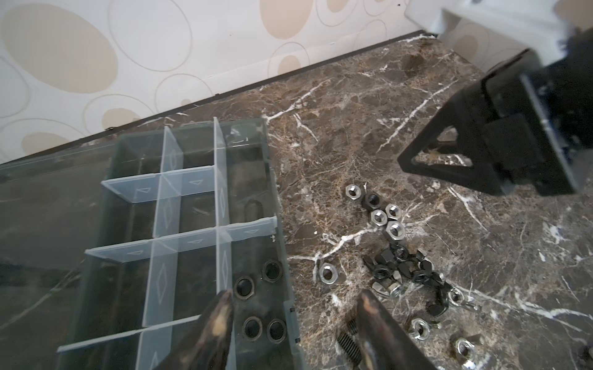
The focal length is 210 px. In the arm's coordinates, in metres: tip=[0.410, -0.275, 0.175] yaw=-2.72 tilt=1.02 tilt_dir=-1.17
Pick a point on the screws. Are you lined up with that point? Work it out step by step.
Screws: at (348, 343)
Going straight down, the gripper lands at: (289, 310)
Gap right in the picture ≈ 0.064 m
Gap up in the picture ≈ -0.026 m
Picture right, in the arm's axes = (cos(yaw), sin(yaw)) = (cos(-2.72), sin(-2.72)) = (-0.912, -0.409)
Picture up, in the arm's axes = (-sin(yaw), cos(yaw)) = (0.409, -0.912)
Move = gap right × picture right + gap up × picture up = 0.064 × (-0.912, -0.409) + (-0.026) × (0.409, -0.912) = (-0.069, -0.002) m
New position = tip + move = (0.410, -0.275) + (-0.069, -0.002) = (0.341, -0.277) m
Length of the move = √((-0.069)² + (-0.002)²) = 0.069 m
Lined up (within 0.02 m)? 0.069 ≥ 0.02, so no
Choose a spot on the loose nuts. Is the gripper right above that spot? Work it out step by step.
Loose nuts: at (378, 216)
Going straight down, the gripper lands at: (289, 310)
Gap right in the picture ≈ 0.123 m
Gap up in the picture ≈ 0.107 m
Picture right, in the arm's axes = (cos(yaw), sin(yaw)) = (cos(-2.72), sin(-2.72)) = (-0.912, -0.409)
Picture up, in the arm's axes = (-sin(yaw), cos(yaw)) = (0.409, -0.912)
Move = gap right × picture right + gap up × picture up = 0.123 × (-0.912, -0.409) + 0.107 × (0.409, -0.912) = (-0.068, -0.148) m
New position = tip + move = (0.410, -0.275) + (-0.068, -0.148) = (0.342, -0.423) m
Length of the move = √((-0.068)² + (-0.148)²) = 0.163 m
Lined up (within 0.02 m)? 0.163 ≥ 0.02, so no
